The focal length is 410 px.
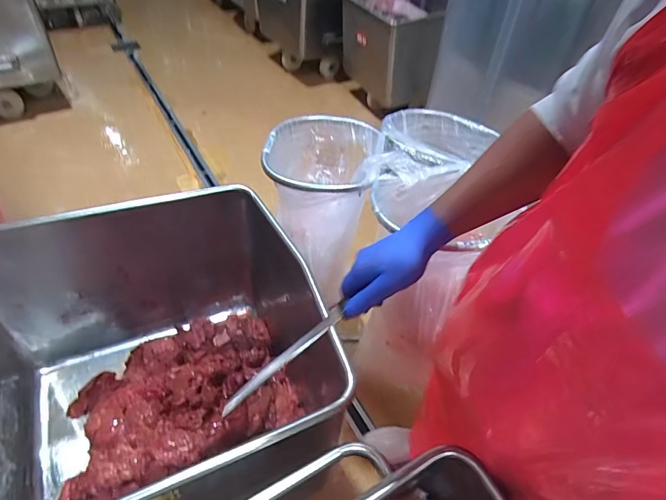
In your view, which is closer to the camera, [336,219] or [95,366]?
[336,219]

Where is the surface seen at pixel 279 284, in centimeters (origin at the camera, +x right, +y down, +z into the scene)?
(-17.9, 11.6, 141.4)

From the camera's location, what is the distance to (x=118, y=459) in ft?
3.223

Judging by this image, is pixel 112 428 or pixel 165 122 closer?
pixel 112 428

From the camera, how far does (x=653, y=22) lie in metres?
0.230

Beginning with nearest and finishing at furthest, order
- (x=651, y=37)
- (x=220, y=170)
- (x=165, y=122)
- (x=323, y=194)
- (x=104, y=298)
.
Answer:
(x=651, y=37)
(x=323, y=194)
(x=104, y=298)
(x=220, y=170)
(x=165, y=122)

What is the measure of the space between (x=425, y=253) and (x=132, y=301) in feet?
3.265

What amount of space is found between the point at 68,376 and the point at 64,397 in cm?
6.0

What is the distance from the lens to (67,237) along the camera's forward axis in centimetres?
98.4

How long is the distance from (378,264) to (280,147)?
71.8cm

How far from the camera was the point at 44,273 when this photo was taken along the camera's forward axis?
1.021 meters

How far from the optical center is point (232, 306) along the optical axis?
1367 mm

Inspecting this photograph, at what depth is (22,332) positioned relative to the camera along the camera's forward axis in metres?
1.081

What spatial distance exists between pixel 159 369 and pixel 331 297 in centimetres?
53.3

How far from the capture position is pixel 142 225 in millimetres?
1050

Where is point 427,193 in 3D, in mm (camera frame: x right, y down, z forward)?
(229, -136, 996)

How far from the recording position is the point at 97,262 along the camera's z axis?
3.523 ft

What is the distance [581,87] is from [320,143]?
851 millimetres

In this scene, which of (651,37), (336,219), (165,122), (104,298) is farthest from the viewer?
(165,122)

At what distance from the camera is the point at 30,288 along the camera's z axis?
102.5 cm

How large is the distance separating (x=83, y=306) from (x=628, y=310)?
122.6cm

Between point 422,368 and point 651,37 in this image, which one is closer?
point 651,37

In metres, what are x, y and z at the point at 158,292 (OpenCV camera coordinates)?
(-0.508, 0.124, 1.226)
